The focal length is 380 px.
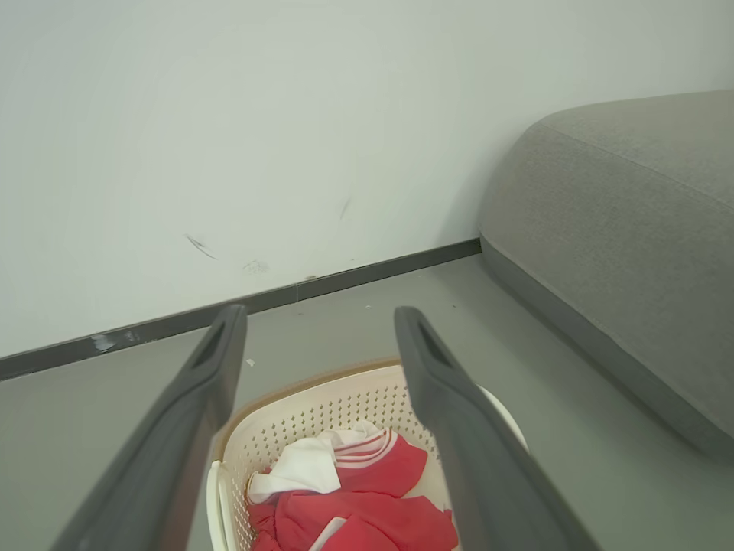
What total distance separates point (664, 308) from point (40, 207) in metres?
0.791

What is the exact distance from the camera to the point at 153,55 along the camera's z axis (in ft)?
1.272

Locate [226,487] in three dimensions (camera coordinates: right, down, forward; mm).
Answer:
(-129, 198, 338)

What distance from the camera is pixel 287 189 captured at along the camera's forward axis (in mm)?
577

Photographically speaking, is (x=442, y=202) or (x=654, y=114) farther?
(x=442, y=202)

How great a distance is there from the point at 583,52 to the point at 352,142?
43.6 cm

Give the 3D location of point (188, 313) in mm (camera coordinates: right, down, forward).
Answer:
(-314, 68, 636)

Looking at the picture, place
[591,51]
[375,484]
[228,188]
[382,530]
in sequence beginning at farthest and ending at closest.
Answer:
1. [591,51]
2. [228,188]
3. [375,484]
4. [382,530]

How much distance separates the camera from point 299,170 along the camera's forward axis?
22.22 inches

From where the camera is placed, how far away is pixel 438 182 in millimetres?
711

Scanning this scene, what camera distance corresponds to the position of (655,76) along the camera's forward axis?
2.526 feet

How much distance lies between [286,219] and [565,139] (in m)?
0.441

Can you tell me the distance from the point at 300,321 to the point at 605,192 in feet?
1.675

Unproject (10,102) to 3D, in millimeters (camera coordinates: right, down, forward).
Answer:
(-384, -187, 350)

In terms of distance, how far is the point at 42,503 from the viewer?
0.413 m

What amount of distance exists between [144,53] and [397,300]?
56.9cm

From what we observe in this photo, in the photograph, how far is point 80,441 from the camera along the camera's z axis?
18.74 inches

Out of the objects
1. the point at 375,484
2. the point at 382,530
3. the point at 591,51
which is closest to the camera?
the point at 382,530

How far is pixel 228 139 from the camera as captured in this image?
1.593ft

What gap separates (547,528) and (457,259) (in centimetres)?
84.3

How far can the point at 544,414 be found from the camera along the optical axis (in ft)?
1.938

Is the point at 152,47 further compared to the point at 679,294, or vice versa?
the point at 679,294

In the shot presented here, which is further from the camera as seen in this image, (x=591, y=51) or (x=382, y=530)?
(x=591, y=51)
